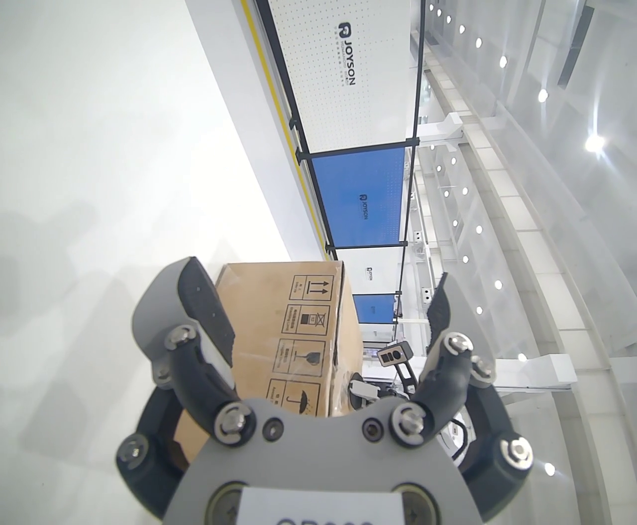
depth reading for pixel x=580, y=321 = 4.21 m.
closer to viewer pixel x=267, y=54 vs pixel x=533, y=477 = Pixel x=267, y=54.
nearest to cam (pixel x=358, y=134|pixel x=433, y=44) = Pixel x=358, y=134.
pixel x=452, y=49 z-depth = 6.50 m.
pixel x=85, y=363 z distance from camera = 0.16 m.
